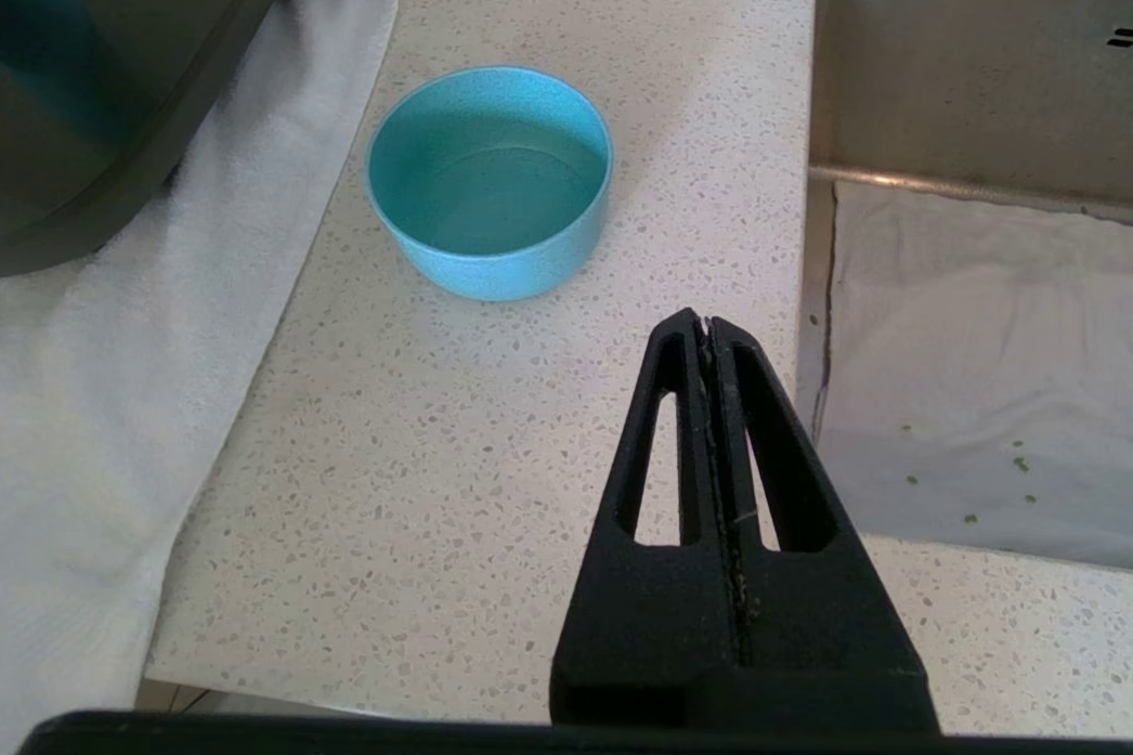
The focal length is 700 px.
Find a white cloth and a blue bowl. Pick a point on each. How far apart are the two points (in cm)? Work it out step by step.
White cloth: at (82, 408), depth ≈ 31.2 cm
Blue bowl: at (489, 182), depth ≈ 35.2 cm
Offset in the image plane ≈ 20.7 cm
Depth offset = 35.2 - 31.2 = 4.0 cm
Distance = √(offset in the image plane² + depth offset²) = √(20.7² + 4.0²) = 21.1 cm
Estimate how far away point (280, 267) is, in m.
0.346
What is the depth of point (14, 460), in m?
0.303
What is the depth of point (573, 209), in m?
0.350
